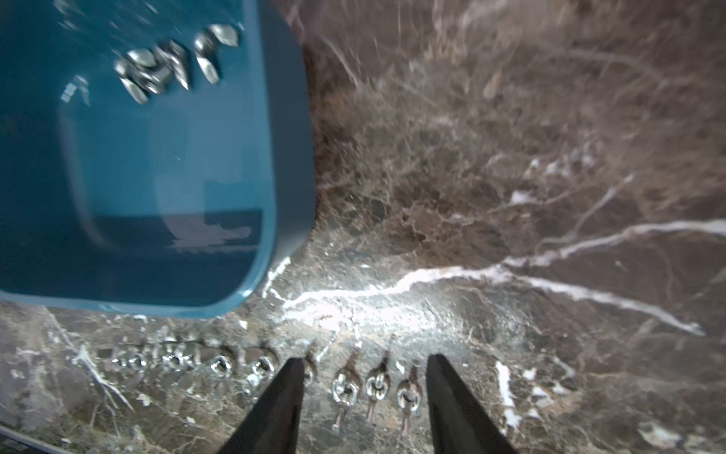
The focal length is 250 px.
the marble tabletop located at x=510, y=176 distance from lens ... 13.5 centimeters
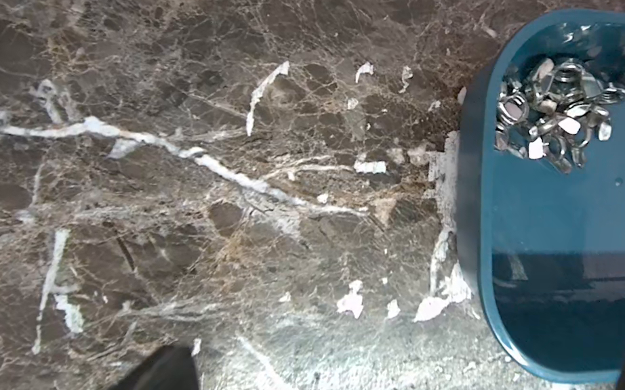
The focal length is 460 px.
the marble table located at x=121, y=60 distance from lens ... 24.6 centimeters
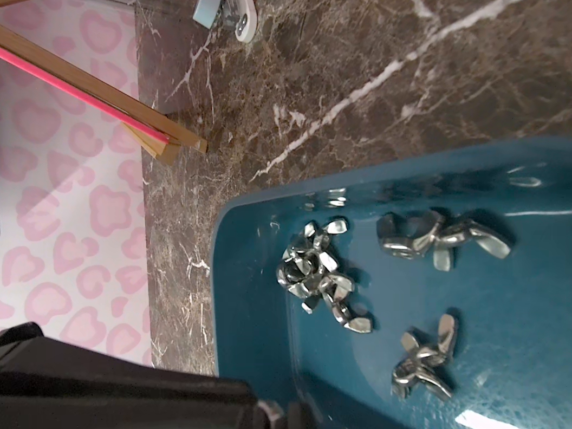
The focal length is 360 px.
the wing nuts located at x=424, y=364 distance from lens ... 18.5 centimeters
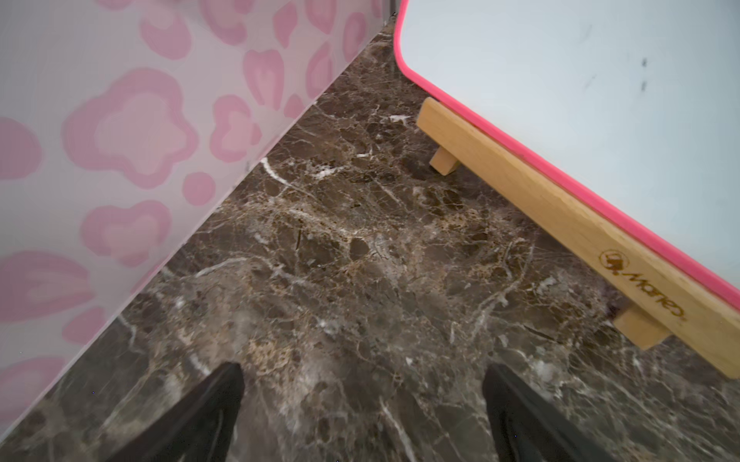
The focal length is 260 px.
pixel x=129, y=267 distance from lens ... 22.2 centimeters
